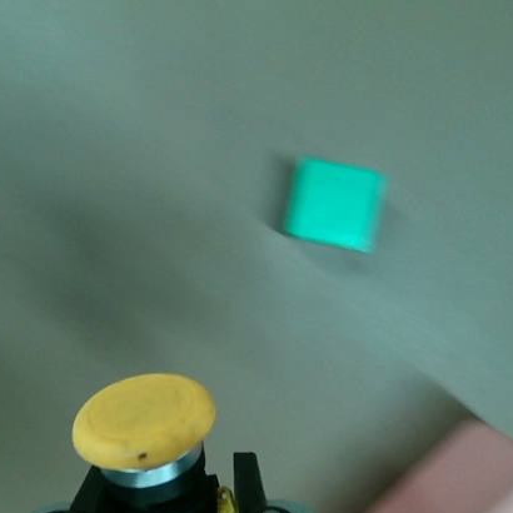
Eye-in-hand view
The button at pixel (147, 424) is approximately 1.6 in in width.
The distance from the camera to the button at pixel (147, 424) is 5.2 in.
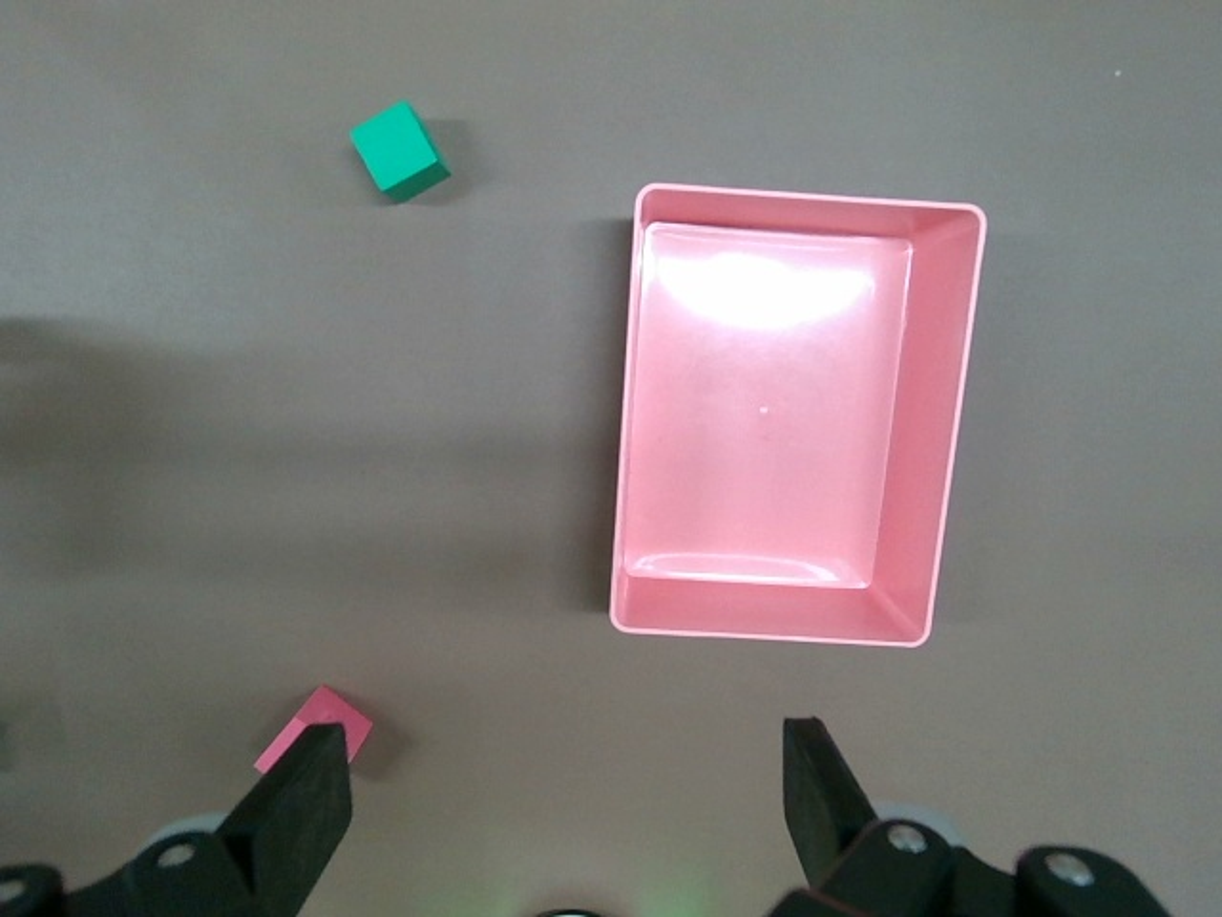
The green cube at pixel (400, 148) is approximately 2.1 in in width.
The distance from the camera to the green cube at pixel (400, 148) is 21.3 in.
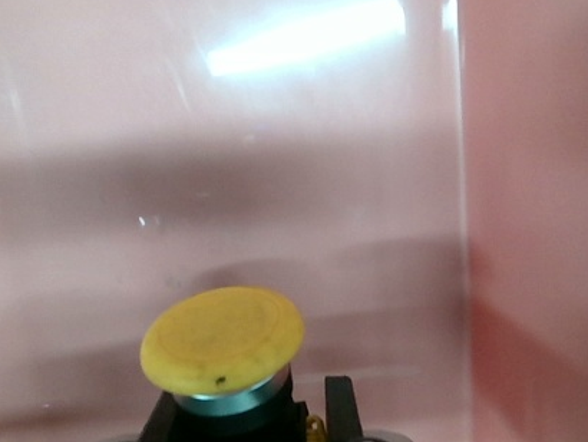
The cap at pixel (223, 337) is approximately 1.6 in in width.
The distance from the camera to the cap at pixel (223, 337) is 5.3 in.
